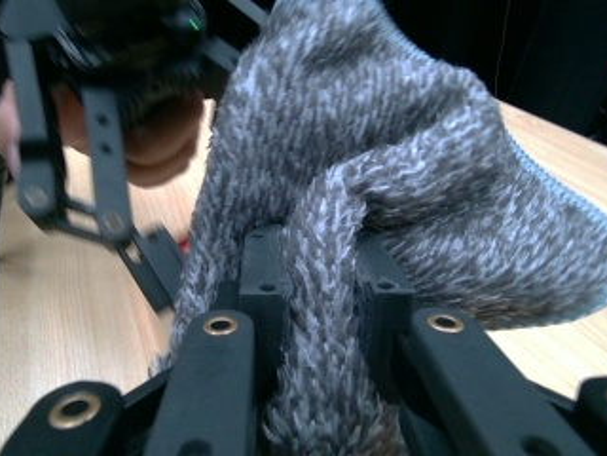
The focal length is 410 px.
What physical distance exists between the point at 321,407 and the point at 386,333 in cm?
1.7

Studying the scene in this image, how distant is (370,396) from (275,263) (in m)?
0.030

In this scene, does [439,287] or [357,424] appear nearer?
[357,424]

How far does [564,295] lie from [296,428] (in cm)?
6.9

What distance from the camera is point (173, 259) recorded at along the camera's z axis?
11.9 centimetres

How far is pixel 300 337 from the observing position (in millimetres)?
76

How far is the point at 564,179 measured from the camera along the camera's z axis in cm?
41.9

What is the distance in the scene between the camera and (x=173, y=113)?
175 millimetres

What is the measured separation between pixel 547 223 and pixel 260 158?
69mm

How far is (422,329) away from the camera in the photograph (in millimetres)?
68

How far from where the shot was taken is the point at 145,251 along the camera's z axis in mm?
118

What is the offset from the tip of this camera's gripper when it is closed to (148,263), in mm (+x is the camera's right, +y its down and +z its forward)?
(-46, 4, 5)

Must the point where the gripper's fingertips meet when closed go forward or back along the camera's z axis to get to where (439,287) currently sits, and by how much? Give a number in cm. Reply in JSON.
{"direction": "back", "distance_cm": 1.8}

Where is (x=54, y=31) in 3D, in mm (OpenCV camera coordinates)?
(-79, -62, 123)

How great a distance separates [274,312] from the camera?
7.2 centimetres

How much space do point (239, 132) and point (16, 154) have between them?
0.268 feet

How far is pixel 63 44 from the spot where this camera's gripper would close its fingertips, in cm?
9.9

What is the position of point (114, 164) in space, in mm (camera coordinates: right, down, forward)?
(-57, -19, 121)

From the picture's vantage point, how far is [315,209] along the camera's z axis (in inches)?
3.30

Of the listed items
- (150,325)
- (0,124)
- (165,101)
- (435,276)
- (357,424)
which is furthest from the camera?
(150,325)

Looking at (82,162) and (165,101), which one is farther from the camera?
(82,162)

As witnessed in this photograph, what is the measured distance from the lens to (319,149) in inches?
3.36

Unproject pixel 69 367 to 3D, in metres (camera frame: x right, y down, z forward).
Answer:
(-0.131, 0.078, 0.221)

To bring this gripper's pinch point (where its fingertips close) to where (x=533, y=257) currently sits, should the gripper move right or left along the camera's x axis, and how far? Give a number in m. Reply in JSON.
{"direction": "right", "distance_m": 0.052}

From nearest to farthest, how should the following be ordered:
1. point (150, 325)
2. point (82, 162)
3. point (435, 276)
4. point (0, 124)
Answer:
point (435, 276) < point (0, 124) < point (150, 325) < point (82, 162)

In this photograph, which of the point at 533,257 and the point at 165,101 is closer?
the point at 533,257

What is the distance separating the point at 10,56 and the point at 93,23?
27 millimetres
